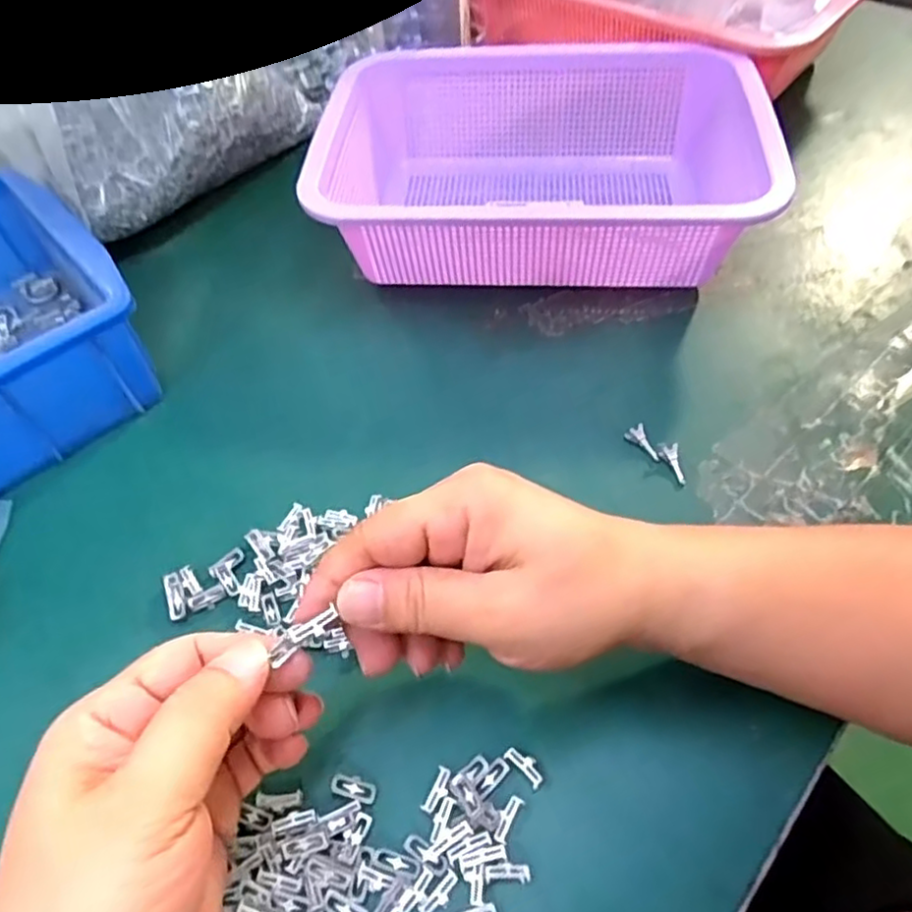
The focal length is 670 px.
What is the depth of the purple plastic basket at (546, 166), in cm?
42.5
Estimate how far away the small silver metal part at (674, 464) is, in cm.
32.9
